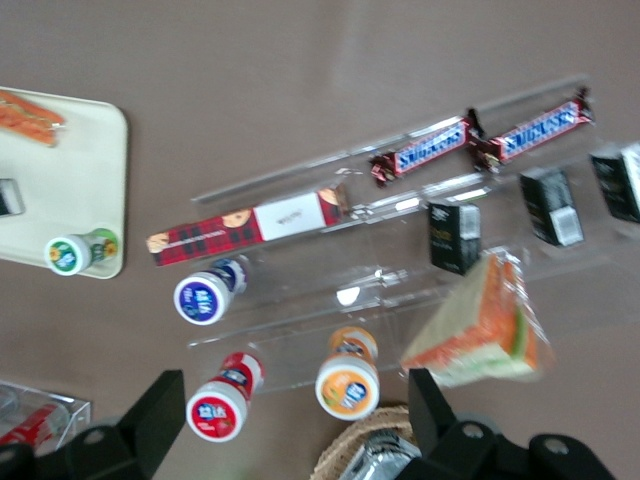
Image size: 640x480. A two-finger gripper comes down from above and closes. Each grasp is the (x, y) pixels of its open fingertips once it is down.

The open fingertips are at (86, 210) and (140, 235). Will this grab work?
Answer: No

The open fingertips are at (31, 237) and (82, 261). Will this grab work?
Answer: No

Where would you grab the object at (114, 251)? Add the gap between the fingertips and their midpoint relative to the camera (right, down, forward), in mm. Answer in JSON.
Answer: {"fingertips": [[78, 276], [88, 226]], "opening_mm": 78, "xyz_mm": [-343, 17, 544]}

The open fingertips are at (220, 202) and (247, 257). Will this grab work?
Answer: Yes

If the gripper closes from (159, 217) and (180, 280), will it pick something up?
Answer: No

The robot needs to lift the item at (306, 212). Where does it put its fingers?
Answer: [[240, 200], [257, 251]]

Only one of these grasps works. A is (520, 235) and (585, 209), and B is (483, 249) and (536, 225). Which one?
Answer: A

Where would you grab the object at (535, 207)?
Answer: [[522, 227], [578, 207]]

